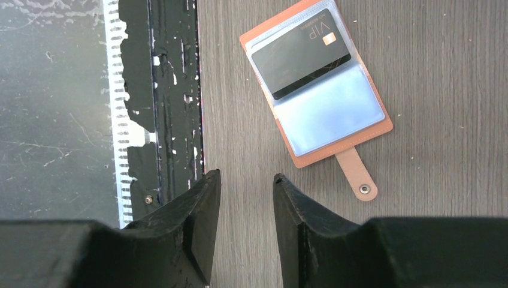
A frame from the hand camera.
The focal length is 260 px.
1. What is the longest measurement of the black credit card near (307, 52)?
Around 8.5 cm.
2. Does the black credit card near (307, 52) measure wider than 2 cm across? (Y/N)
Y.
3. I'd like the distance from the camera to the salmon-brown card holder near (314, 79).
Around 26.2 cm.
